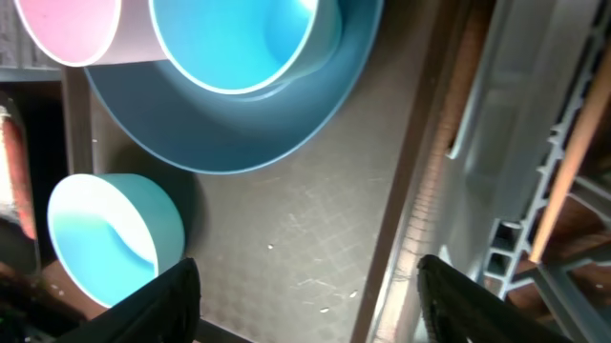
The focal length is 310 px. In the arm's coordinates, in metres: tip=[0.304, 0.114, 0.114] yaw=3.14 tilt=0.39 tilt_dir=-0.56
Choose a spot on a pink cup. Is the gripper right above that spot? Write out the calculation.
Pink cup: at (90, 32)
Spot straight below the gripper: (365, 183)
Offset right in the picture ≈ -0.140 m
Offset up in the picture ≈ 0.091 m
Picture right, in the arm's axes = (cos(yaw), sin(yaw)) = (cos(3.14), sin(3.14)) = (-1.000, 0.002)
Picture up, in the arm's axes = (-sin(yaw), cos(yaw)) = (-0.002, -1.000)
Move = offset right × picture right + offset up × picture up = -0.140 × (-1.000, 0.002) + 0.091 × (-0.002, -1.000) = (0.140, -0.091) m
New position = tip + move = (0.304, 0.114) + (0.140, -0.091) = (0.444, 0.023) m
Length of the move = √(0.140² + (-0.091)²) = 0.167 m
Lined up (within 0.02 m)? 0.167 ≥ 0.02, so no
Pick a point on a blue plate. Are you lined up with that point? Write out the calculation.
Blue plate: at (217, 133)
Spot straight below the gripper: (365, 183)
Offset right in the picture ≈ -0.102 m
Offset up in the picture ≈ 0.032 m
Picture right, in the arm's axes = (cos(yaw), sin(yaw)) = (cos(3.14), sin(3.14)) = (-1.000, 0.002)
Picture up, in the arm's axes = (-sin(yaw), cos(yaw)) = (-0.002, -1.000)
Move = offset right × picture right + offset up × picture up = -0.102 × (-1.000, 0.002) + 0.032 × (-0.002, -1.000) = (0.102, -0.032) m
New position = tip + move = (0.304, 0.114) + (0.102, -0.032) = (0.406, 0.082) m
Length of the move = √(0.102² + (-0.032)²) = 0.107 m
Lined up (within 0.02 m)? 0.107 ≥ 0.02, so no
